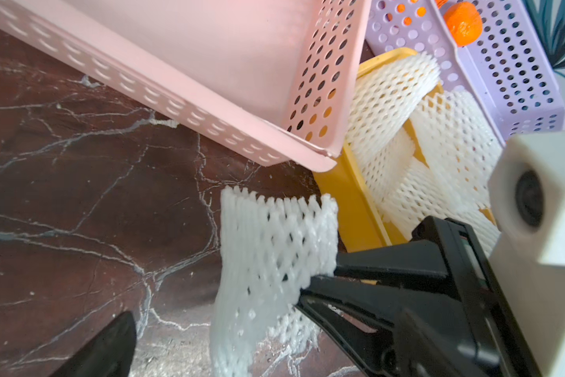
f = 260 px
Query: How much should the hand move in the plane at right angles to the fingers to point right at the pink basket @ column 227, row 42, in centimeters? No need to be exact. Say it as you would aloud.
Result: left: three centimetres / up: eight centimetres
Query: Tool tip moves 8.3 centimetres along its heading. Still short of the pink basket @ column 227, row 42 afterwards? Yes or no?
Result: yes
